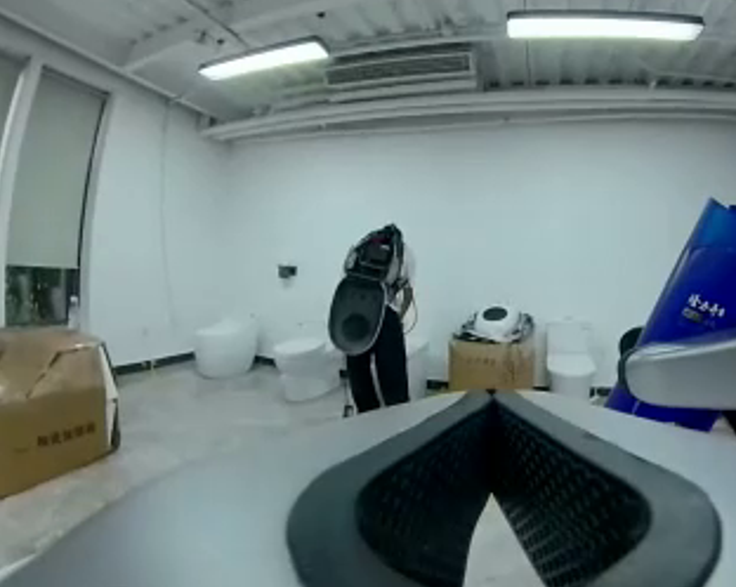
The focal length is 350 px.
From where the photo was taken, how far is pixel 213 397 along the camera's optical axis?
3.193m

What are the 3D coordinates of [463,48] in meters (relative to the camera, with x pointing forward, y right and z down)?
(2.145, 0.608, -1.793)

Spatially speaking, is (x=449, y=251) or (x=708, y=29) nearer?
(x=708, y=29)

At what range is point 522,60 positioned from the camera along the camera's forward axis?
232.4cm

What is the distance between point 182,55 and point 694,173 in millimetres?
4807

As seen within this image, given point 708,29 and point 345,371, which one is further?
point 345,371

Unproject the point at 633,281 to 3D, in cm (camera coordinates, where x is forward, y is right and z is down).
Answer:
(245.9, 219.4, -0.6)

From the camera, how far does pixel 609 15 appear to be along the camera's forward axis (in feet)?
4.106

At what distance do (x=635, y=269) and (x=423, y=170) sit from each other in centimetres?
215.6

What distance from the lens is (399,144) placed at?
3281 mm

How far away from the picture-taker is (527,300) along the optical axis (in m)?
2.891

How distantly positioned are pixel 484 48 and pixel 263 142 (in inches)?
109.17

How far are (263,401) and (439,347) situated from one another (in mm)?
1587

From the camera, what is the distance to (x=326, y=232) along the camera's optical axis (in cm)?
371.3

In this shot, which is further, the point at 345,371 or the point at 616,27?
the point at 345,371

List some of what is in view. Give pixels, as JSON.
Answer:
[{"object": "bottle", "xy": [725, 288]}]

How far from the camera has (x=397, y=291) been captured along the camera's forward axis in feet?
7.702

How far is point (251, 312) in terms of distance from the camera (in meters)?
4.231
